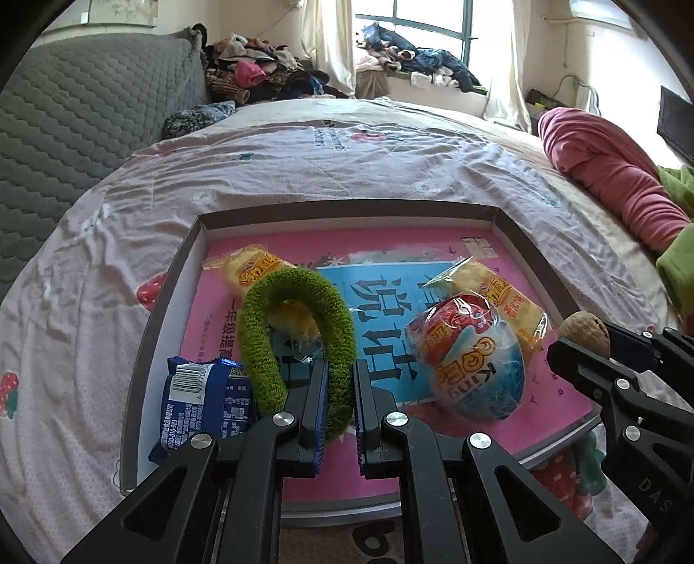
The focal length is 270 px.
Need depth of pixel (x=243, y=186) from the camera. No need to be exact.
0.29 meters
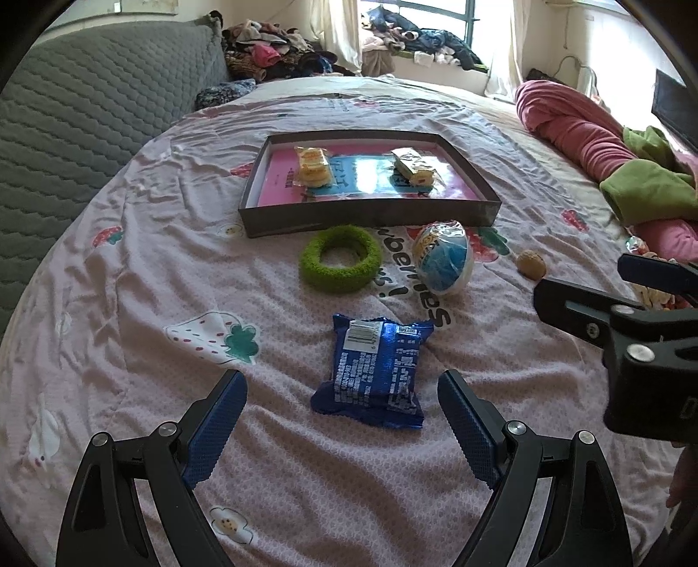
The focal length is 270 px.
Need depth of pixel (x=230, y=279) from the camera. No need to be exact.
0.23 meters
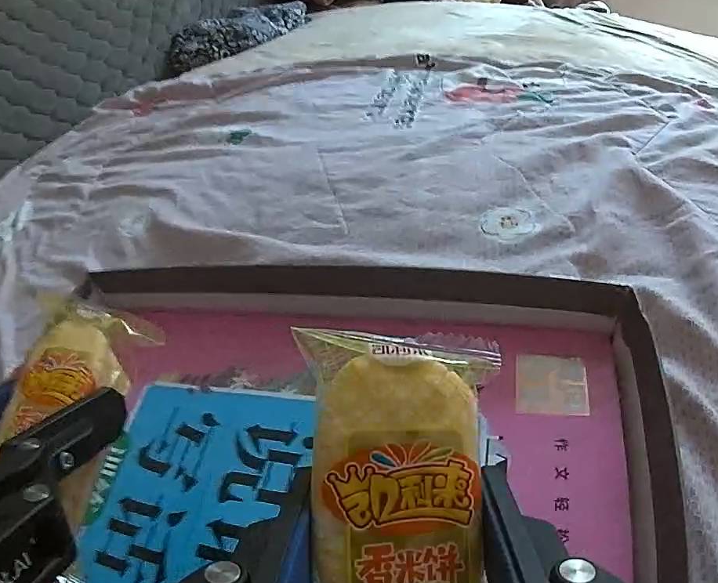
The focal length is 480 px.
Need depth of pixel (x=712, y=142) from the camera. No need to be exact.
0.34 meters
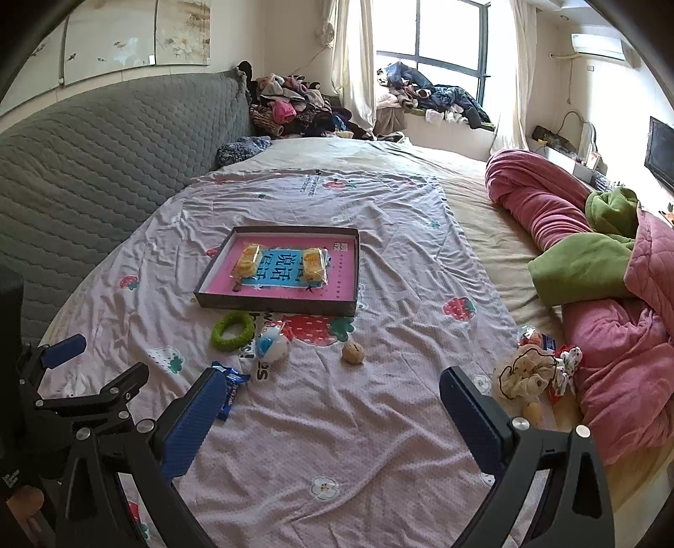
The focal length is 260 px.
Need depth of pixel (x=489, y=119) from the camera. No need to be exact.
2.07 meters
